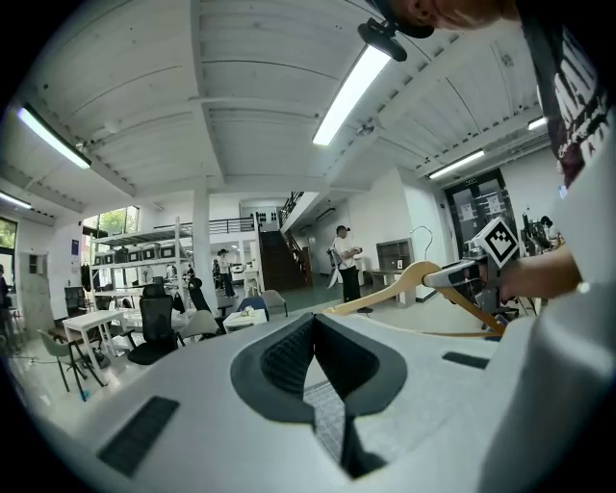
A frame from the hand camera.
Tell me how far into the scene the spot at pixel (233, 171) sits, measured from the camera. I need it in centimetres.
About 218.1 centimetres.

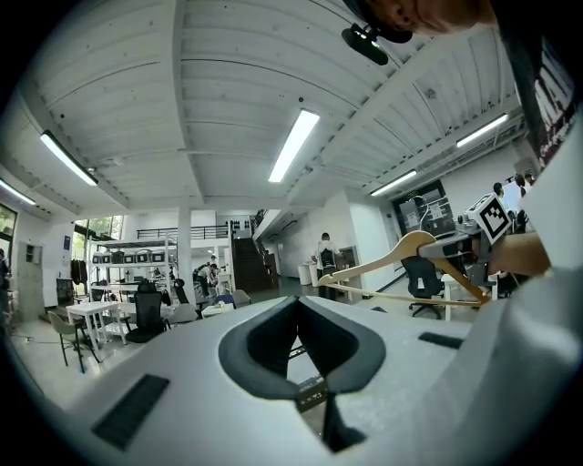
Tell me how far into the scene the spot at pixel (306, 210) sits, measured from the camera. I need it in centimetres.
About 463.0 centimetres.

